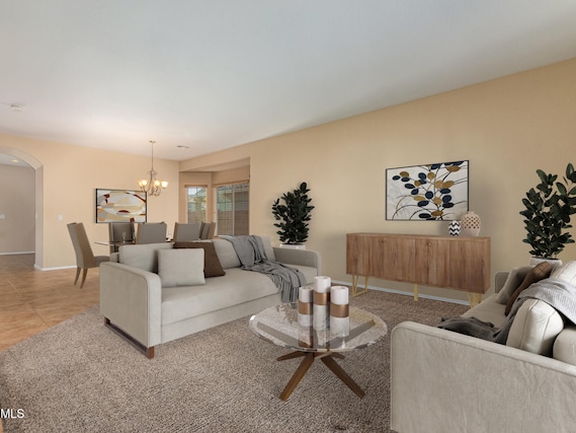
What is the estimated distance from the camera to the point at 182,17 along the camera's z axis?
2.40m

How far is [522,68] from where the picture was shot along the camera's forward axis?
346cm

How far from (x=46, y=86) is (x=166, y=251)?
2601mm

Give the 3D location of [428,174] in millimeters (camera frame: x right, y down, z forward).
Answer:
(1833, -543, 4199)

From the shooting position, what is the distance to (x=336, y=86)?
3.76 metres

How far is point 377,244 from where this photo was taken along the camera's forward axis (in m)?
4.13

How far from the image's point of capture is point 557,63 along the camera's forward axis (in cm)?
336

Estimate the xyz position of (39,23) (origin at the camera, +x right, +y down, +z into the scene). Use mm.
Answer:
(-1972, -1527, 2428)

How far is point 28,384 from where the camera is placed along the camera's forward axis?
1918mm

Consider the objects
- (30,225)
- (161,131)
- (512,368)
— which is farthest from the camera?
(30,225)

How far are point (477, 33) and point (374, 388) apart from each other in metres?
2.92

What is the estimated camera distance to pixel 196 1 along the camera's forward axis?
7.32ft

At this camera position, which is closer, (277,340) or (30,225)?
(277,340)

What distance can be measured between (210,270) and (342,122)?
10.7ft

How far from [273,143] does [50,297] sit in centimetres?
431

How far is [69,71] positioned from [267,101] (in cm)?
225

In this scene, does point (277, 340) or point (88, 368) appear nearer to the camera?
point (277, 340)

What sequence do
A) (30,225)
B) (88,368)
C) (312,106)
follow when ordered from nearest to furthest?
(88,368)
(312,106)
(30,225)

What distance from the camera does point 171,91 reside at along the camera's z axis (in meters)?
3.79

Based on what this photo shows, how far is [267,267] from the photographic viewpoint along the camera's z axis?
3589mm

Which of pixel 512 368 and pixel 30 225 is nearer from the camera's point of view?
pixel 512 368

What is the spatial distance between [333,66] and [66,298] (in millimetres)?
4276

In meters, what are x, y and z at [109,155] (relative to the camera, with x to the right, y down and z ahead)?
(-4.09, -1.39, 7.07)
